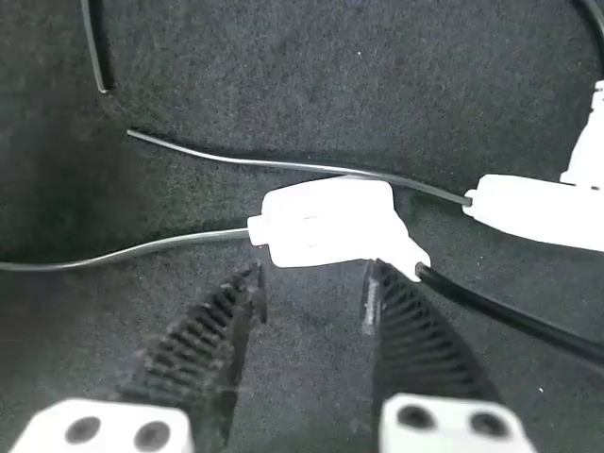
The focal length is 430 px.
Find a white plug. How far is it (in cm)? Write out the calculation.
Location: (341, 219)
Edge pixels: (337, 262), (346, 176)
Span in pixels = √((346 − 337)² + (262 − 176)²) = 86 px
Actual span ≈ 3.3 cm
Depth = focal length × actual span / span in pixels = 430 × 3.3 / 86 = 16.5 cm
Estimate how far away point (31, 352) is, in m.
0.206
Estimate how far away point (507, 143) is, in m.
0.168
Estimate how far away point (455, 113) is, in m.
0.165
